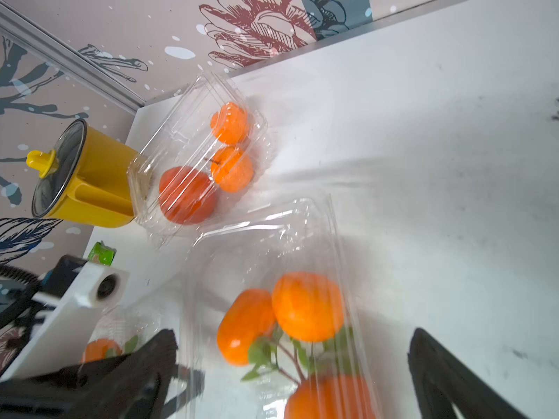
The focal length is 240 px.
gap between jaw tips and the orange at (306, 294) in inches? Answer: 3.8 inches
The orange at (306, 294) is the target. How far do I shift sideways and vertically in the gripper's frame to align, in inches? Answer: 0.4 inches right / 2.2 inches down
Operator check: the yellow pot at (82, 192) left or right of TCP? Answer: left
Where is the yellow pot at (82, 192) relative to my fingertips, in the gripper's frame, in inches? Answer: 12.5 inches left / 2.1 inches down / 10.2 inches forward
